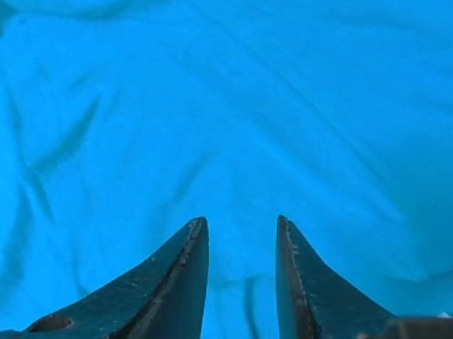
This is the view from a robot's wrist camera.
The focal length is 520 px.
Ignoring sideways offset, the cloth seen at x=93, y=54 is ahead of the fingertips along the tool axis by 11.5 centimeters.
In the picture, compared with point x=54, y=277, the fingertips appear higher.
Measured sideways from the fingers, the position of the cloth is 7.4 centimeters to the left.
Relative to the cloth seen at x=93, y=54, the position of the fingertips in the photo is lower.
